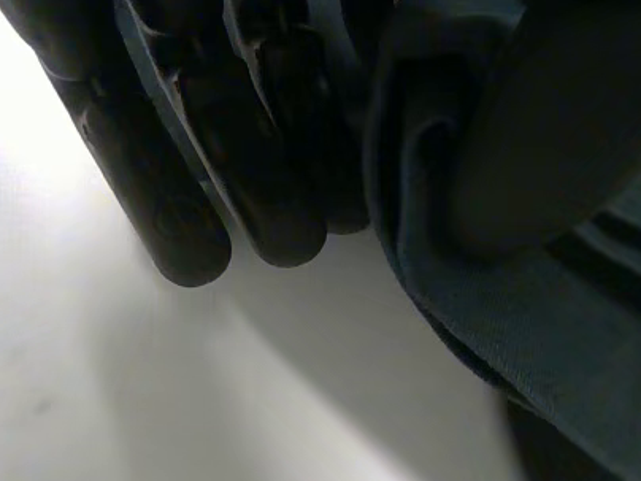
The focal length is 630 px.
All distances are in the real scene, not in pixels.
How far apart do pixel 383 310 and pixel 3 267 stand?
14.1 centimetres

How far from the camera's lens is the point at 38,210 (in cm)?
25.0

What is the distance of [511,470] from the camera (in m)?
0.176

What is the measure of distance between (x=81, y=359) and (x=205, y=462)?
5.8 centimetres

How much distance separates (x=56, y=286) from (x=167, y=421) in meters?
0.072

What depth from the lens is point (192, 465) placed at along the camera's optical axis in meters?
0.178

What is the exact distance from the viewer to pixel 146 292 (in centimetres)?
21.7

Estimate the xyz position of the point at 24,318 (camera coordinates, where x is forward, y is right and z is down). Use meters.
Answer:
(0.218, -0.101, 0.027)

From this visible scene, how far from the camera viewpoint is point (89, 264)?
0.752ft

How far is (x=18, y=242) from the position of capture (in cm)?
24.1

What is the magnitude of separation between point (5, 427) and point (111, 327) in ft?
0.141

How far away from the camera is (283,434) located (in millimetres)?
181

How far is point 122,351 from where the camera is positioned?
0.204 m

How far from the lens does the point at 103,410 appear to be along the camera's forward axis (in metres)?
0.192

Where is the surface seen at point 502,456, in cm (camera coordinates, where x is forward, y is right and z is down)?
(17.8, 5.4, 6.4)

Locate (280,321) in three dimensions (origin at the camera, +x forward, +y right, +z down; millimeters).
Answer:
(202, -13, 26)
